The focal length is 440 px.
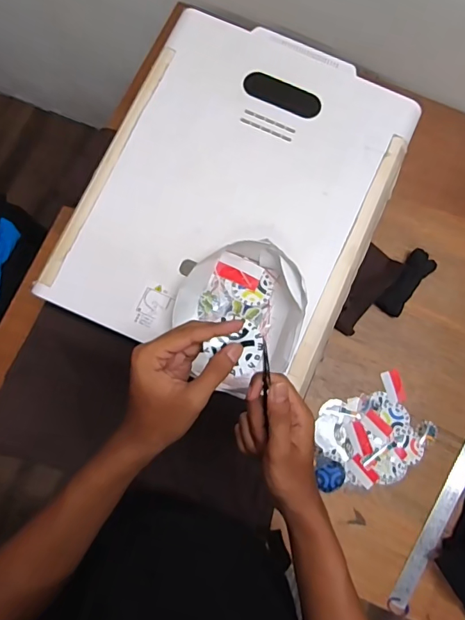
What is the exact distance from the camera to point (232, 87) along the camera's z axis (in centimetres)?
66.2

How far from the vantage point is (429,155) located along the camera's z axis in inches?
32.41

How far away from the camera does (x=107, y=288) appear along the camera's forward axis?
611 mm

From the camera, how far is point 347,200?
631 millimetres

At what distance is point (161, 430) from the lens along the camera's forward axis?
1.247 ft

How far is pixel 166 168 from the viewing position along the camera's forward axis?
64.3cm

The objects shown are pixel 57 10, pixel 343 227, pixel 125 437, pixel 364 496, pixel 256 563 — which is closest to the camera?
pixel 125 437

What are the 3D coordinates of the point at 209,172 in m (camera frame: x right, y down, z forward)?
(-0.034, -0.201, 0.641)

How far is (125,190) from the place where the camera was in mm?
639

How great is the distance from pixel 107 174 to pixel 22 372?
0.34 m

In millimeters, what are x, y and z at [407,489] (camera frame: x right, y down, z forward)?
(294, 300, 717)

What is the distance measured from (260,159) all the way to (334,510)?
57.4 cm

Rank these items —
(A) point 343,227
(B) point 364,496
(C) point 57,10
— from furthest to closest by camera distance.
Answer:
(C) point 57,10 > (B) point 364,496 > (A) point 343,227

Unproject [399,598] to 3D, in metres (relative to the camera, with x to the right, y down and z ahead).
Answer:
(0.270, 0.465, 0.688)

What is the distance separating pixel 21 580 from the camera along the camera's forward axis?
371 mm

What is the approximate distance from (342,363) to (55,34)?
1.66 meters

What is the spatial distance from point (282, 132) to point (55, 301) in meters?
0.41

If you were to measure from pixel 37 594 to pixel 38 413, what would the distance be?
0.38 metres

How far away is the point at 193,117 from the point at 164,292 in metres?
0.27

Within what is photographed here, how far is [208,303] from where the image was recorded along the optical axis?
0.59 meters

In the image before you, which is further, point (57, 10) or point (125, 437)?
point (57, 10)

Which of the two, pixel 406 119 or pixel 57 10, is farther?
pixel 57 10

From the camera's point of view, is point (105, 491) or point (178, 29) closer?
point (105, 491)
